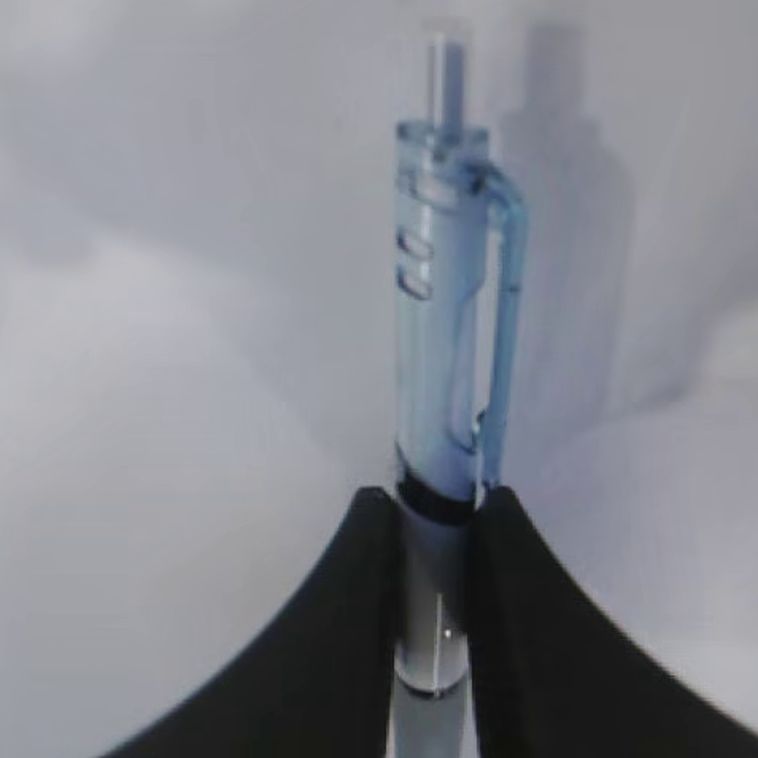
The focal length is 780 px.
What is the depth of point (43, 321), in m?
0.125
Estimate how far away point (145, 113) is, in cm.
10.9
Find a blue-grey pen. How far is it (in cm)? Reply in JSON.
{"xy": [453, 456], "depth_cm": 10.8}
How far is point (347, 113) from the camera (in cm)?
10.8
